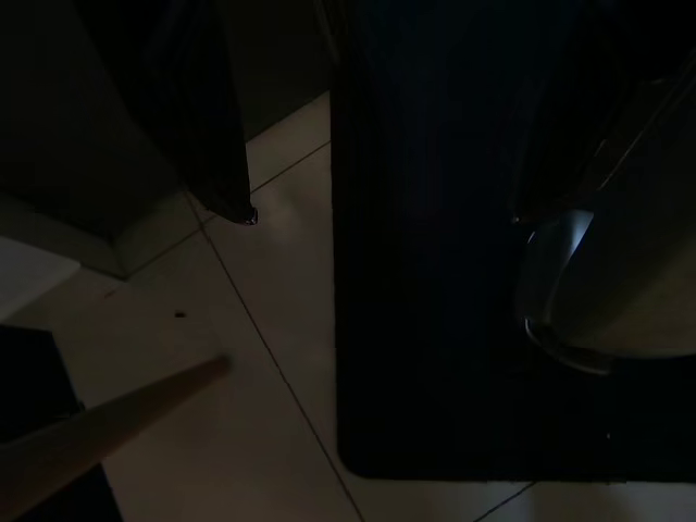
Q1. i need the depth for the spot at pixel x=231, y=110
No need to be exact.
A1. From the look of it, the spot at pixel x=231, y=110 is 90 mm from the camera.

Q2. Along the viewing direction, how far away is the spot at pixel x=223, y=369? No need to be exact.
A2. The camera is separated from the spot at pixel x=223, y=369 by 701 mm.

Q3. Length of the straight line joining the spot at pixel x=280, y=181 and the spot at pixel x=231, y=110? No need to be exact.
A3. The estimated distance from the spot at pixel x=231, y=110 to the spot at pixel x=280, y=181 is 716 mm.

Q4. Less than 900 mm between the lens and the spot at pixel x=310, y=419? True or false?
A4. true

Q5. Say the depth of the spot at pixel x=63, y=430. No need to be exact.
A5. In camera coordinates, the spot at pixel x=63, y=430 has a depth of 351 mm.

Q6. How far is the spot at pixel x=280, y=181 from where the picture was taken? No need to be exact.
A6. The spot at pixel x=280, y=181 lies at roughly 788 mm from the camera.

Q7. Give me the range from the camera to the spot at pixel x=307, y=413. No need to be exact.
A7. From the lens, the spot at pixel x=307, y=413 is about 676 mm away.

